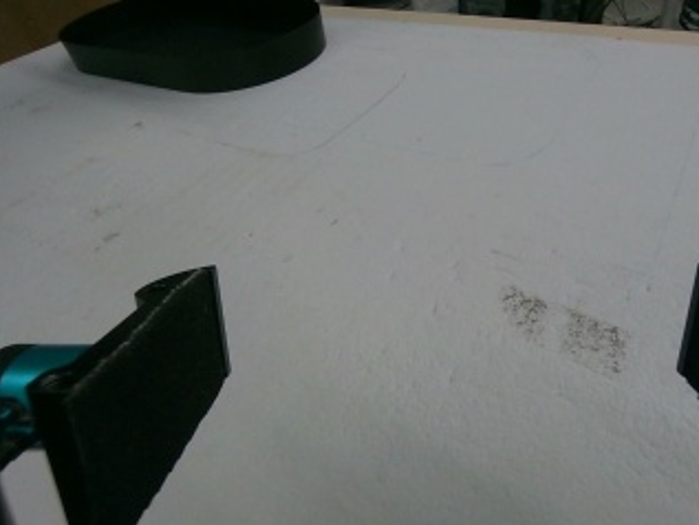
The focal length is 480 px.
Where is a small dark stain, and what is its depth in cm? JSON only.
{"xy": [523, 305], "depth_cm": 19.5}
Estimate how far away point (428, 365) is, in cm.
18.0
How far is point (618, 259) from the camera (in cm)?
20.8
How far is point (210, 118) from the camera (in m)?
0.36
